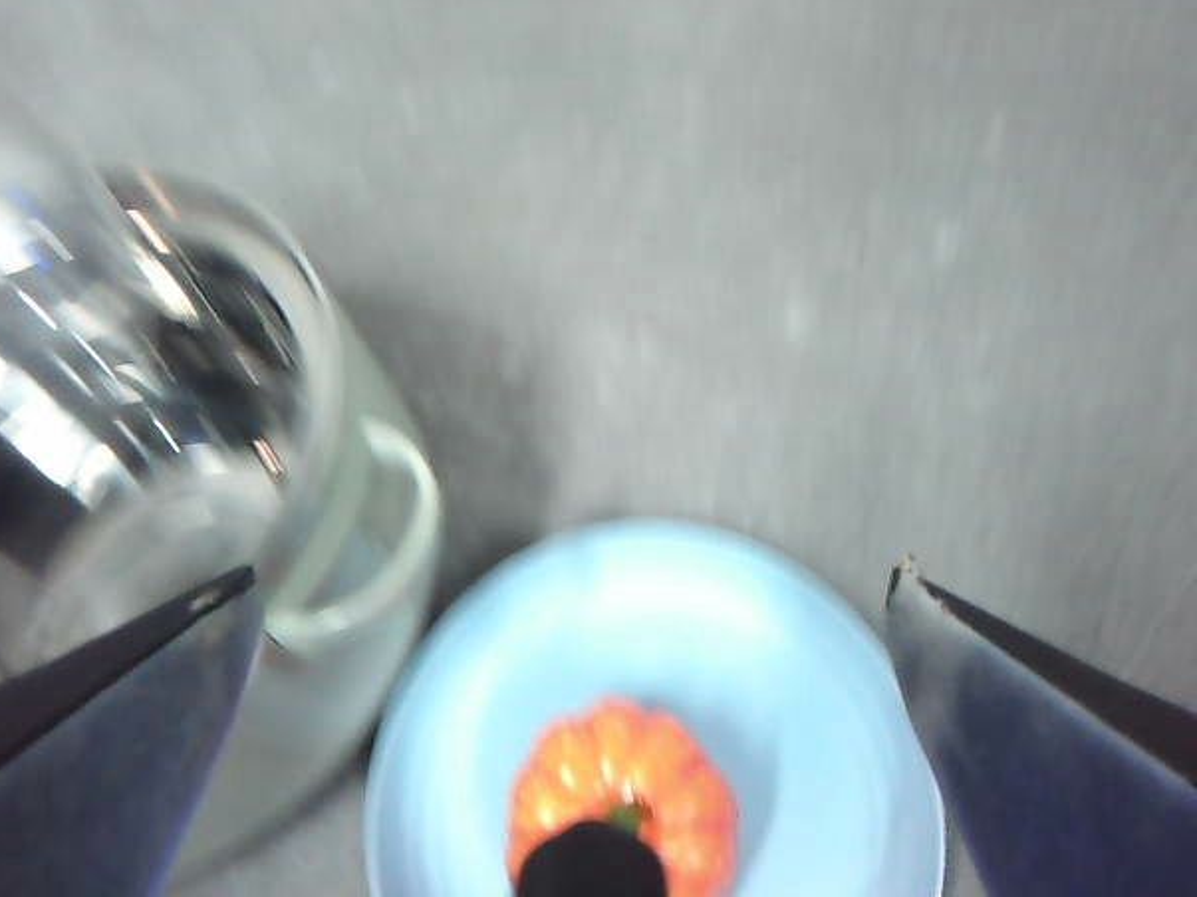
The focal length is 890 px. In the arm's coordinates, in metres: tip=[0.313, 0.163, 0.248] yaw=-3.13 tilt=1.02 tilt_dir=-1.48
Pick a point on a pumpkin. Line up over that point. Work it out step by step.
Pumpkin: pixel (622, 804)
Spot straight below the gripper: (643, 886)
Offset right in the image ≈ -0.004 m
Offset up in the image ≈ 0.013 m
Image right, in the arm's axes = (cos(yaw), sin(yaw)) = (cos(-3.13), sin(-3.13)) = (-1.000, -0.012)
Image up, in the arm's axes = (-sin(yaw), cos(yaw)) = (0.012, -1.000)
Move = offset right · image right + offset up · image up = -0.004 · (-1.000, -0.012) + 0.013 · (0.012, -1.000) = (0.004, -0.013) m
New position = tip + move = (0.313, 0.163) + (0.004, -0.013) = (0.317, 0.150) m
Distance to move = √(0.004² + (-0.013)²) = 0.014 m
Already lined up (within 0.02 m)? 0.014 < 0.02, so yes
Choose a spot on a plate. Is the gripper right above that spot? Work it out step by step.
Plate: pixel (798, 640)
Spot straight below the gripper: (643, 886)
Offset right in the image ≈ 0.064 m
Offset up in the image ≈ 0.082 m
Image right, in the arm's axes = (cos(yaw), sin(yaw)) = (cos(-3.13), sin(-3.13)) = (-1.000, -0.012)
Image up, in the arm's axes = (-sin(yaw), cos(yaw)) = (0.012, -1.000)
Move = offset right · image right + offset up · image up = 0.064 · (-1.000, -0.012) + 0.082 · (0.012, -1.000) = (-0.063, -0.083) m
New position = tip + move = (0.313, 0.163) + (-0.063, -0.083) = (0.250, 0.080) m
Distance to move = √((-0.063)² + (-0.083)²) = 0.104 m
Lined up (within 0.02 m)? 0.104 ≥ 0.02, so no
